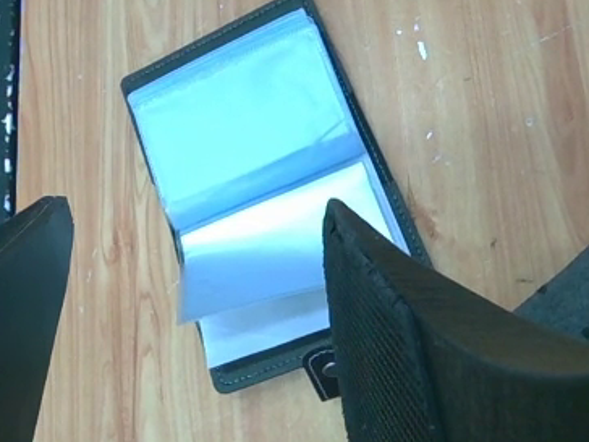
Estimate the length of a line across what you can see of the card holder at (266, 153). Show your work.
Real size ≈ 10.3 cm
Edges: (177, 256), (386, 161)
Size in the image = sqrt((386 - 177)^2 + (256 - 161)^2) = 230 px
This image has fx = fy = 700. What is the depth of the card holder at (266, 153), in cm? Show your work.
Depth = focal length * real size / size in the image = 700 * 10.3 / 230 = 31.3 cm
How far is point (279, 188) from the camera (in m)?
0.309
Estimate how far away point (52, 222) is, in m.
0.134
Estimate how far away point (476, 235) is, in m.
0.286
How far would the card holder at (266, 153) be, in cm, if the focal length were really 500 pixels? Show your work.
Depth = focal length * real size / size in the image = 500 * 10.3 / 230 = 22.4 cm
